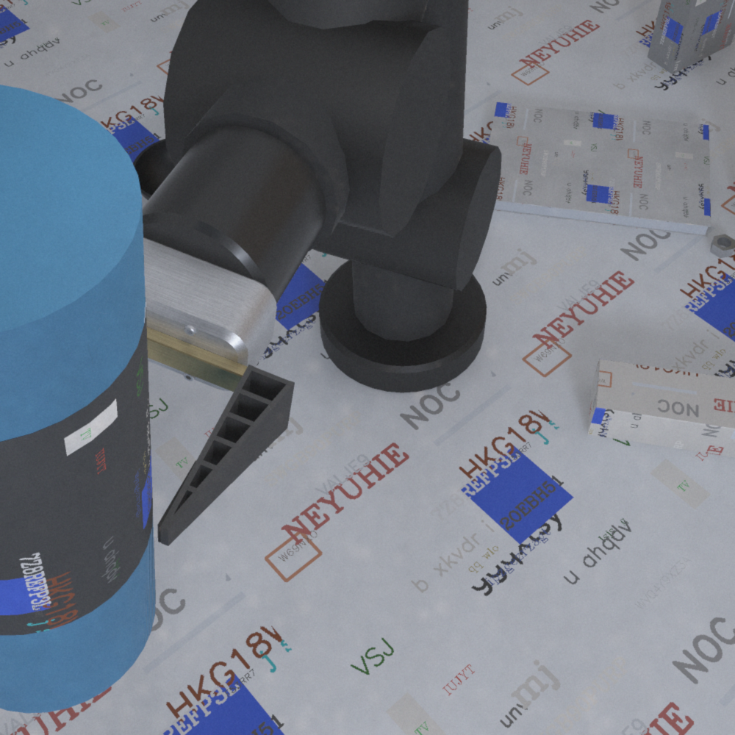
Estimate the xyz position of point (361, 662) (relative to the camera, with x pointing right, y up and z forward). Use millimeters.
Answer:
(-4, -204, 676)

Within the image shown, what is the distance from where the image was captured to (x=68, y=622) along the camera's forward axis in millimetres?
330

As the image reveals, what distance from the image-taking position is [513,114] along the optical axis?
3.296 ft

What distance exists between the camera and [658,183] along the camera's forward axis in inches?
36.97

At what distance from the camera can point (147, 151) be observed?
0.952m

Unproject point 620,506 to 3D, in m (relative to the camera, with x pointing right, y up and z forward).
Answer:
(0.193, -0.106, 0.745)

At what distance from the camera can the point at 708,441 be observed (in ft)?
2.490

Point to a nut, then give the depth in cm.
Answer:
(722, 242), 90.5 cm

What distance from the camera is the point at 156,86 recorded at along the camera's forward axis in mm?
1065

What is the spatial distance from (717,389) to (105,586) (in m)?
0.568

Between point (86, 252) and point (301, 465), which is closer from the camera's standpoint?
point (86, 252)

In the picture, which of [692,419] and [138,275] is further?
[692,419]

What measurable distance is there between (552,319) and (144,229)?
1.674ft

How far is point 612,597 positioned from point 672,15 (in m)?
0.637

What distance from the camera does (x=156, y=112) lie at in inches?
40.88

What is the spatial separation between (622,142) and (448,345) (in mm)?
331

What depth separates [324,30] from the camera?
47.3 centimetres

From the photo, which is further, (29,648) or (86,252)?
(29,648)
